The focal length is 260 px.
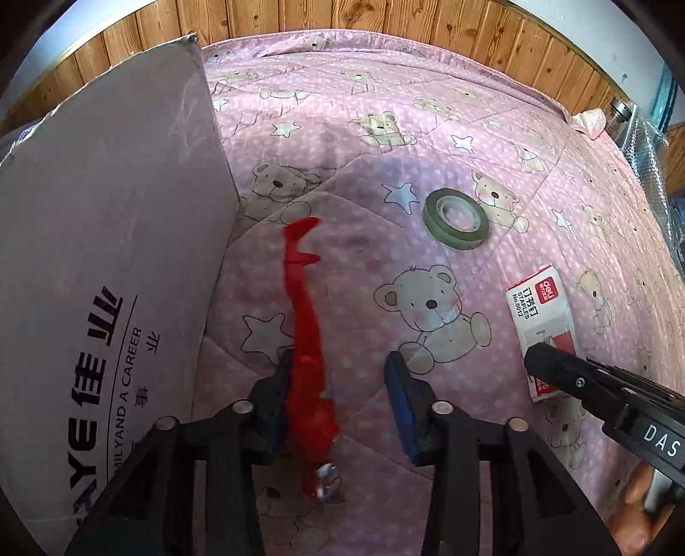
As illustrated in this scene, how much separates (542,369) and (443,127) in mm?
245

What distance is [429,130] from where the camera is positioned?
0.716ft

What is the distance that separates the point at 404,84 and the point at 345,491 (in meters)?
0.445

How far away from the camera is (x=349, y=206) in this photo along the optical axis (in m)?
0.166

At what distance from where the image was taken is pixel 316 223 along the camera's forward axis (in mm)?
159

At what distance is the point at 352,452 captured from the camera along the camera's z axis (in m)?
0.105

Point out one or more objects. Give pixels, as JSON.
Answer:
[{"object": "wooden wall panel", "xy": [390, 22]}, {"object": "grey cardboard box", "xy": [107, 265]}]

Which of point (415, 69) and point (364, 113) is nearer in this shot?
point (364, 113)

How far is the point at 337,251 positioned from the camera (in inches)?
5.92

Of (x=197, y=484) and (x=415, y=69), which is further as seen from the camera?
(x=415, y=69)

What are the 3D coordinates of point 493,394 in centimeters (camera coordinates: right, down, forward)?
(8.2, 5.7, 11.9)

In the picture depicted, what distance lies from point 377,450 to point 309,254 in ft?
0.359

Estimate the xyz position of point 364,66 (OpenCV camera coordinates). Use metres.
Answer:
(0.036, -0.363, 0.310)

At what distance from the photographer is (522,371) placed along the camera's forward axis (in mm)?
124

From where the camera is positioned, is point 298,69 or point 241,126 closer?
point 241,126

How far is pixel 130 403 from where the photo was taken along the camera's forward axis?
0.199 feet

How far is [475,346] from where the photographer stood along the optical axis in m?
0.130

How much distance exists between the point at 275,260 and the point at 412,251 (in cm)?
8.1
